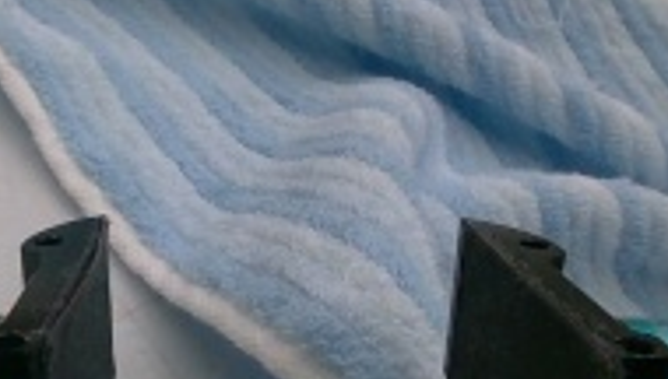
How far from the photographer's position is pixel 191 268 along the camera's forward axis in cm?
14.2

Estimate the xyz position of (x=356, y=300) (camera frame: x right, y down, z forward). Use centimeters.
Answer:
(0.3, 1.8, 12.2)

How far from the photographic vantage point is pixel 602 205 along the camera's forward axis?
18.6cm

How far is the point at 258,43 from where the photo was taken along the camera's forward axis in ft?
0.670

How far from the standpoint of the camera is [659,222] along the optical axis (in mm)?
183

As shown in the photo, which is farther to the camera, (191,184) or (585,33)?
(585,33)

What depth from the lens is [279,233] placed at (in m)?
0.143

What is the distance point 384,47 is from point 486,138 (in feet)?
0.118

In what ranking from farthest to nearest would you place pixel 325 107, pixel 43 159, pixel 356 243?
1. pixel 325 107
2. pixel 43 159
3. pixel 356 243

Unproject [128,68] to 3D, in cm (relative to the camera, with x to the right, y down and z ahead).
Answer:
(-5.1, -3.0, 18.5)

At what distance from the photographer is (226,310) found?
132mm

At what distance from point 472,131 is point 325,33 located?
47mm

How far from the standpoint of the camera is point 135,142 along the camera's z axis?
169 millimetres

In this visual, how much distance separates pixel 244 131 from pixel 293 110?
0.017m

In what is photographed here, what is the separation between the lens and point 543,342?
84 mm

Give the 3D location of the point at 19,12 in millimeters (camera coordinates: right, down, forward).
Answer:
(-80, -45, 186)

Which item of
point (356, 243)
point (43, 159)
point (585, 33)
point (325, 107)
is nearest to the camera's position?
point (356, 243)

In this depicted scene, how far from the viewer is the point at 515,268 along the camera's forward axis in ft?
0.302

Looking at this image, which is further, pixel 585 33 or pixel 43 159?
pixel 585 33

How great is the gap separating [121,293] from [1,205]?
0.110 ft

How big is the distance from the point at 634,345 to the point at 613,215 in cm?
11.5

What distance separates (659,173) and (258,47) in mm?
106
